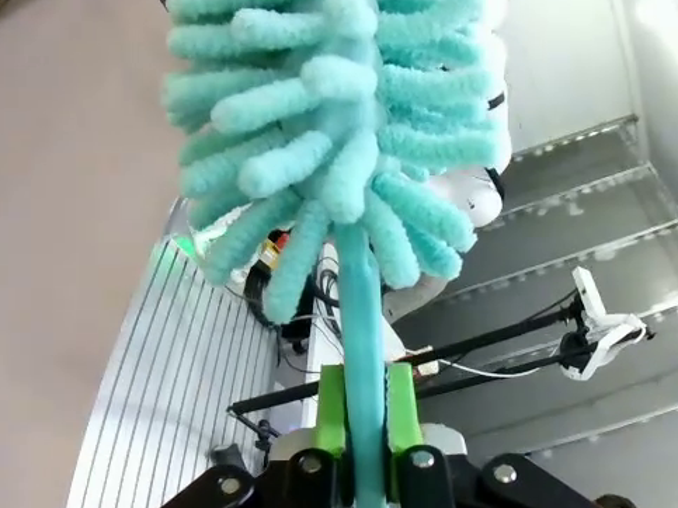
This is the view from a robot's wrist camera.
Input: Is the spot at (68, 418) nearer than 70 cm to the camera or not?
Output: yep
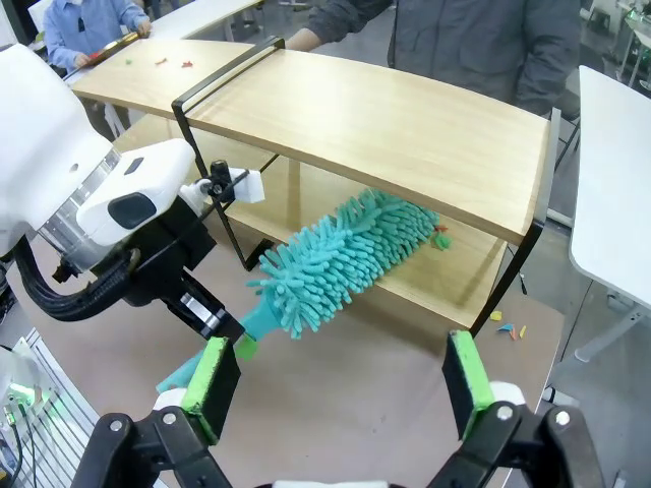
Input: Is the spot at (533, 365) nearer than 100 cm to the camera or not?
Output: yep
